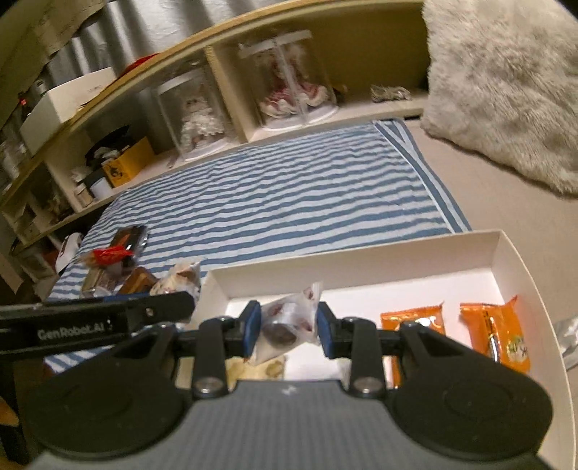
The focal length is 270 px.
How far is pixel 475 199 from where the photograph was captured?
1.036ft

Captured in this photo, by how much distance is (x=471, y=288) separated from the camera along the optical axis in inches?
8.87

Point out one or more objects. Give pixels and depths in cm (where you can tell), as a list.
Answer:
- clear-wrapped snack (285, 325)
- box floor (361, 300): 26.0 cm

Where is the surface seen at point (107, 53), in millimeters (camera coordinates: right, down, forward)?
(-687, -730, 644)

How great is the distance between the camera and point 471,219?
0.295m

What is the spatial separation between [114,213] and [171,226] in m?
0.261

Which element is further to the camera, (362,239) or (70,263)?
(70,263)

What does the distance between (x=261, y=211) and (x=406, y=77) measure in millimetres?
645

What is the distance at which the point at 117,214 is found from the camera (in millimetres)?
557

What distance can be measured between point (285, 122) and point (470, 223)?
0.455 meters

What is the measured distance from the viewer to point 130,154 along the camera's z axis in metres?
0.732

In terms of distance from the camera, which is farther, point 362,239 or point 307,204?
point 307,204

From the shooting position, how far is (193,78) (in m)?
0.514

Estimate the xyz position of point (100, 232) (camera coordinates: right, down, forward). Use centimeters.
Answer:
(-44.6, -3.1, 52.4)

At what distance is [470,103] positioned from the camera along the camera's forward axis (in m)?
0.316

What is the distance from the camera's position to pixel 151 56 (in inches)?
19.56

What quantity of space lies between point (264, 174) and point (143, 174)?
48.9cm

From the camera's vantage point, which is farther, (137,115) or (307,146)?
(137,115)
